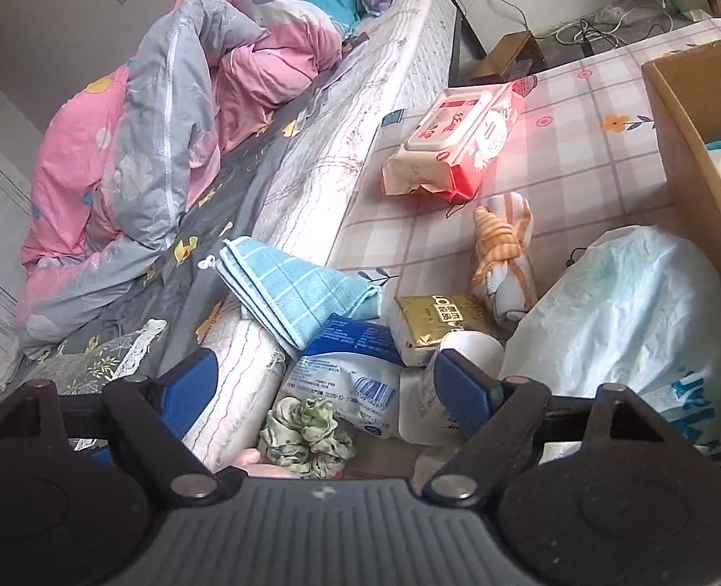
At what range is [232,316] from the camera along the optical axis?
457 millimetres

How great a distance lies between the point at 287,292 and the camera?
0.432 metres

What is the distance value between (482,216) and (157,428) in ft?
1.103

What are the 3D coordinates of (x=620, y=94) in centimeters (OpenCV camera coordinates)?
(30.6, -21.9, 40.9)

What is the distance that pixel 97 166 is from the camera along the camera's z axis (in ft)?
3.251

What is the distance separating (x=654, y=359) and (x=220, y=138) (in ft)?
3.896

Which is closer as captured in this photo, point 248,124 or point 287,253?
point 287,253

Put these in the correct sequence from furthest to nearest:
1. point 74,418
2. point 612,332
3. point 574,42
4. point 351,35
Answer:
point 574,42 > point 351,35 > point 612,332 > point 74,418

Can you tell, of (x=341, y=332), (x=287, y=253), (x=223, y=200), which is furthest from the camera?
(x=223, y=200)

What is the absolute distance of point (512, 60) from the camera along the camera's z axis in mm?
1246

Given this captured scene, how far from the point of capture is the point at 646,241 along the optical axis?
7.62 inches

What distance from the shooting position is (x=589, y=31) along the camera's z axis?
1323 mm

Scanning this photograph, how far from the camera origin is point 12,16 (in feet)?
6.181

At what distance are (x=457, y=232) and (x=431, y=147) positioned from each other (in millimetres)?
100

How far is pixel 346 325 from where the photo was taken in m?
0.381

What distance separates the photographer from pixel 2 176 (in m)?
1.997

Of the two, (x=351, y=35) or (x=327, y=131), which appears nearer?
(x=327, y=131)

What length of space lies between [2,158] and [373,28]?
8.118 ft

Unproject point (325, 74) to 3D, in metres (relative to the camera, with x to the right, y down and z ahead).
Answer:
(-0.082, -0.549, 1.017)

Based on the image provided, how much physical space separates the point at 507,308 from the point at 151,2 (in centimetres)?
247.0

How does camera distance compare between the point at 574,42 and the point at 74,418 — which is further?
the point at 574,42

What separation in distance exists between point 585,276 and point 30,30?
11.260 ft

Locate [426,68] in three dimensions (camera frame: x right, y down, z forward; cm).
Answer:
(17.7, -56.5, 101.3)
